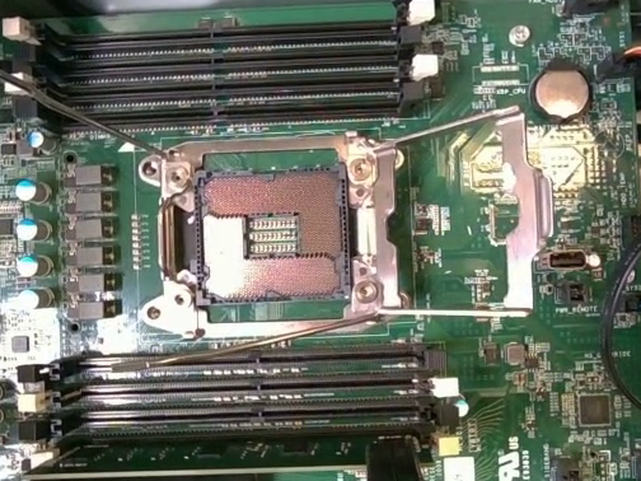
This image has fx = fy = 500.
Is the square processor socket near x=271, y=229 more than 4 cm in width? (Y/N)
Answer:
Y
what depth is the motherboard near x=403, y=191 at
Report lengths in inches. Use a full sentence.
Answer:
Looking through the camera, the motherboard near x=403, y=191 is about 7.7 in away.
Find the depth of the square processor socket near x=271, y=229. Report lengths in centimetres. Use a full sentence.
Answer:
Measured from the camera, the square processor socket near x=271, y=229 is 19.4 cm away.
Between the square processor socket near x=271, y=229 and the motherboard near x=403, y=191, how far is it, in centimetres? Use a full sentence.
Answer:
Measured point to point, the motherboard near x=403, y=191 and the square processor socket near x=271, y=229 are 5.3 cm apart.
